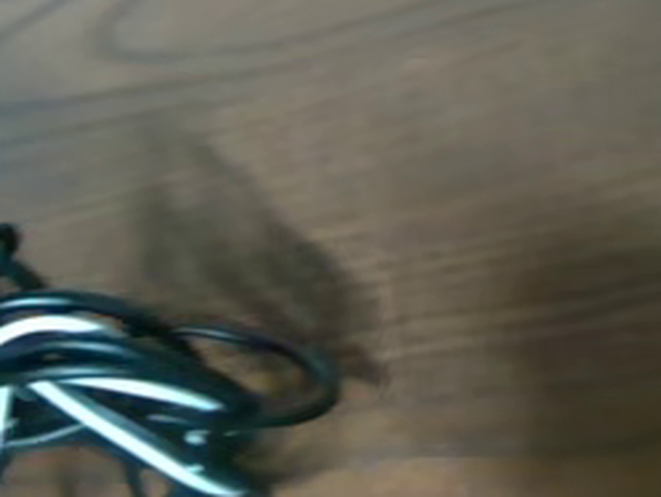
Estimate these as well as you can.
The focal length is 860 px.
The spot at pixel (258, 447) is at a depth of 0.249 m.
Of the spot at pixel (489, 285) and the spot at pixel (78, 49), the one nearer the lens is the spot at pixel (489, 285).
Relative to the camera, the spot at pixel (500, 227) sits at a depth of 0.251 m.
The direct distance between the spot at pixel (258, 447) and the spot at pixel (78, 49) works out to 0.204 m.
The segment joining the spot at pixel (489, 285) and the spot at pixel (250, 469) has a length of 0.085 m.
